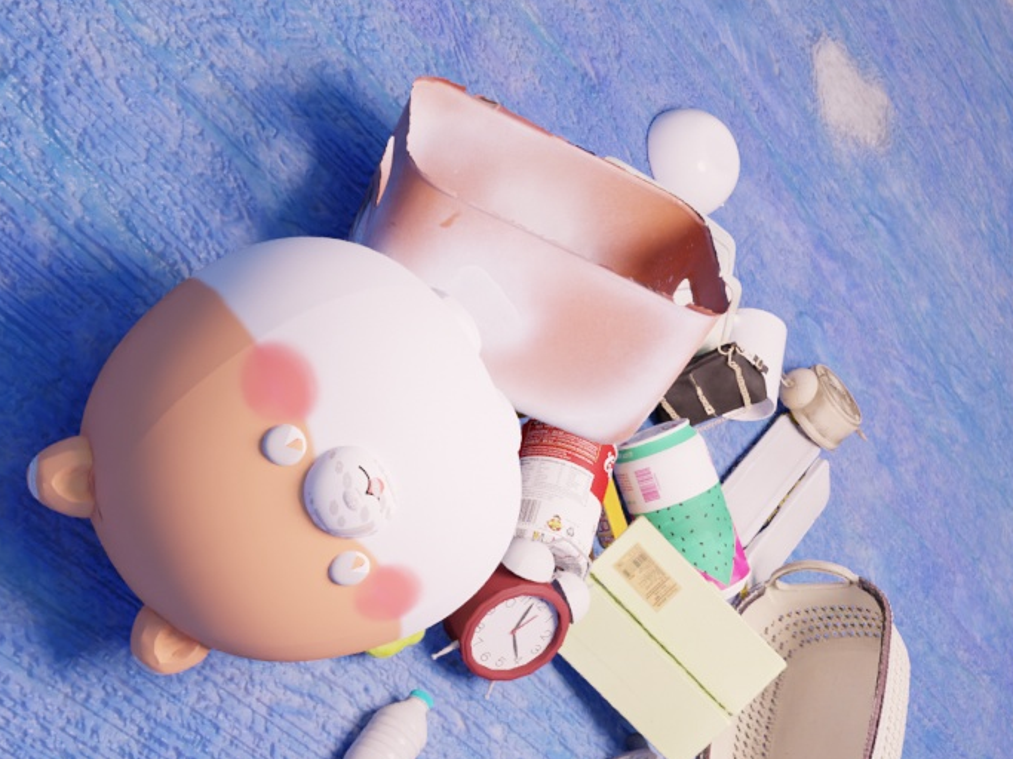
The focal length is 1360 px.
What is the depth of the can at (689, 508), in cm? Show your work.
Endpoints: (664, 422), (727, 598)
Physical size: about 17.4 cm
Apparent size = sqrt((727 - 664)^2 + (598 - 422)^2) = 187 px
Distance from the camera = focal length * physical size / apparent size = 1360 * 17.4 / 187 = 126.5 cm
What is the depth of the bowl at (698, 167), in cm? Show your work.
Endpoints: (699, 109), (699, 212)
Physical size: about 10.7 cm
Apparent size = 212 - 109 = 103 px
Distance from the camera = focal length * physical size / apparent size = 1360 * 10.7 / 103 = 141.3 cm
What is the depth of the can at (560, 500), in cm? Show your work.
Endpoints: (568, 431), (543, 580)
Physical size: about 12.6 cm
Apparent size = sqrt((568 - 543)^2 + (580 - 431)^2) = 151 px
Distance from the camera = focal length * physical size / apparent size = 1360 * 12.6 / 151 = 113.5 cm
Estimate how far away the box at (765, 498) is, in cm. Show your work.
Endpoints: (805, 438), (724, 593)
Physical size: about 18.4 cm
Apparent size = sqrt((805 - 724)^2 + (593 - 438)^2) = 175 px
Distance from the camera = focal length * physical size / apparent size = 1360 * 18.4 / 175 = 143.0 cm
